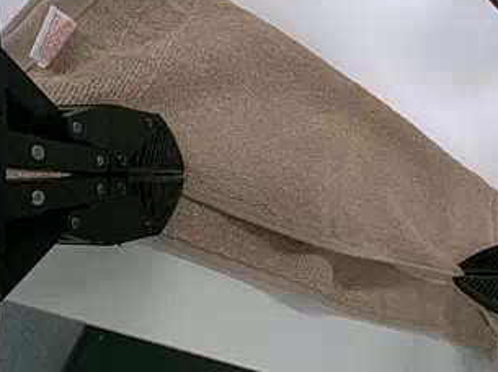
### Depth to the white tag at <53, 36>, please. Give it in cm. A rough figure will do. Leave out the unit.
18

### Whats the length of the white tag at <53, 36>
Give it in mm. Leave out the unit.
29

